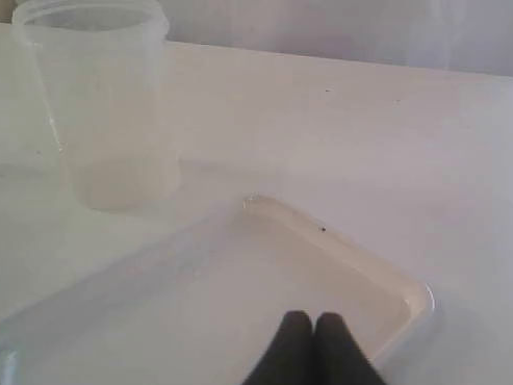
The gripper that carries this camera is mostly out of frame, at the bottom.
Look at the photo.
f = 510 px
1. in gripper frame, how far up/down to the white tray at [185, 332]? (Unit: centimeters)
8.3 centimeters down.
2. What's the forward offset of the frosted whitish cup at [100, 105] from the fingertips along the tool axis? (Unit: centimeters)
23.2 centimeters.
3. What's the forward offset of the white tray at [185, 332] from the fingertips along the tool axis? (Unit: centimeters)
15.2 centimeters.
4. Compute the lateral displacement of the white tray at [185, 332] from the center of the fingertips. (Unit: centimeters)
6.9 centimeters to the left.
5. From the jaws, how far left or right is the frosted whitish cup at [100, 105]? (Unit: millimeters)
129 millimeters to the left.
